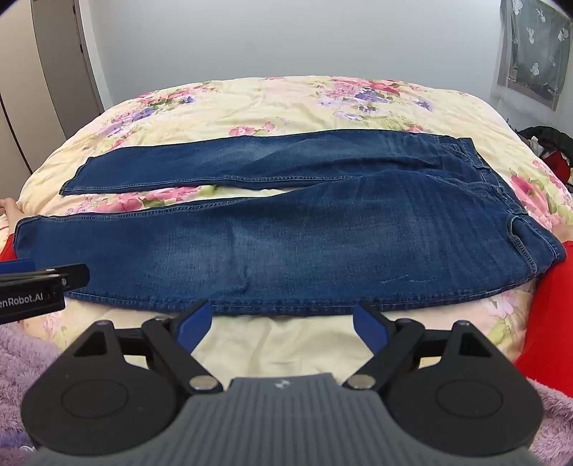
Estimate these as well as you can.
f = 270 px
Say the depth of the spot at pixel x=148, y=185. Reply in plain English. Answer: The picture puts the spot at pixel x=148, y=185 at a depth of 47.5 cm.
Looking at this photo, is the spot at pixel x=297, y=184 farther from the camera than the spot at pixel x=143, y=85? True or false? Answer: False
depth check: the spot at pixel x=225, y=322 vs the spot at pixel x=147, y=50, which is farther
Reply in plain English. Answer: Between the spot at pixel x=225, y=322 and the spot at pixel x=147, y=50, the one lying at greater depth is the spot at pixel x=147, y=50.
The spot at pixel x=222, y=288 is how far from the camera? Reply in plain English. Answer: The picture puts the spot at pixel x=222, y=288 at a depth of 31.5 cm.
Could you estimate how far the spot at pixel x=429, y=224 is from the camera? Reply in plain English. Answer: The z-distance from the camera to the spot at pixel x=429, y=224 is 33.6 cm.
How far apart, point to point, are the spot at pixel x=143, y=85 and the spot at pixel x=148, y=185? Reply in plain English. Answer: Between the spot at pixel x=143, y=85 and the spot at pixel x=148, y=185, the distance is 252.4 cm.
